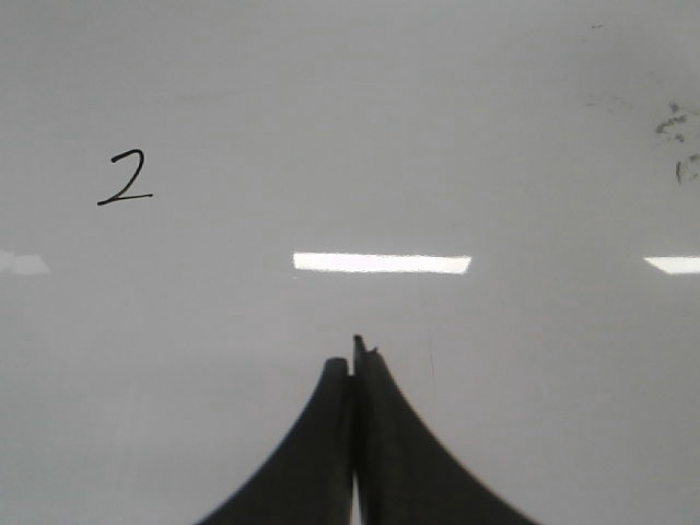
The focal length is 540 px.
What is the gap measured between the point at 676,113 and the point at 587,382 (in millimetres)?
199

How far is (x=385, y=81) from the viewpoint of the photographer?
0.384m

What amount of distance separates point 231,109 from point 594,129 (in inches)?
10.05

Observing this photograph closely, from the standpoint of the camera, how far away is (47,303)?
0.364 m

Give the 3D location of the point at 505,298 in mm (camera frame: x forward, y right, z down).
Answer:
(368, 108, 33)

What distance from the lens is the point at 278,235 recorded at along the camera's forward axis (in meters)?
0.371

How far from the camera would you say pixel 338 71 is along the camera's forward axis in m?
0.385

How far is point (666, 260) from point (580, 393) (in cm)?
10.8

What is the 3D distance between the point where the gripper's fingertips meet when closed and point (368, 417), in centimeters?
3.0

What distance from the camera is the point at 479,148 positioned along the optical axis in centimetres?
37.9

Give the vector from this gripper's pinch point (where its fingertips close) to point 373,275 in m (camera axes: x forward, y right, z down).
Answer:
(0.252, 0.015, -0.015)

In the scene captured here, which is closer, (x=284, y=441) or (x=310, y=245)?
(x=284, y=441)

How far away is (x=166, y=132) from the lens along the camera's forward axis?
37.8 cm

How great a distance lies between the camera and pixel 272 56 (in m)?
0.386

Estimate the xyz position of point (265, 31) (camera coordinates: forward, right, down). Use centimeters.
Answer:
(38.8, -5.8, -15.7)

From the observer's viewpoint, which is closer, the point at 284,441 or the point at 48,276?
the point at 284,441

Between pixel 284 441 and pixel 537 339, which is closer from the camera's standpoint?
pixel 284 441

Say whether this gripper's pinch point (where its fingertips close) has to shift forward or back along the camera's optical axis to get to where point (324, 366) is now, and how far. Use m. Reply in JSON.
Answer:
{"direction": "forward", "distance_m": 0.244}

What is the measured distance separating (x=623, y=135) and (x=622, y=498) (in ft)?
0.802

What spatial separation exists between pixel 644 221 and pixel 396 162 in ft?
0.574

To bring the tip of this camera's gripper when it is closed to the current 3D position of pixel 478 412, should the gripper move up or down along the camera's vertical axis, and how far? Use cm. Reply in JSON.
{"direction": "down", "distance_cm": 7.6}

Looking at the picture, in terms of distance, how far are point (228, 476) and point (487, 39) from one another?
0.348 m

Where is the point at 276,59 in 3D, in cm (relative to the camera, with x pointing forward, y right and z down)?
(38.5, -5.0, -13.6)

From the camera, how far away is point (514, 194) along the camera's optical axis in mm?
375

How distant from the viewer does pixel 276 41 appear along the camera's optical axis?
0.387 m
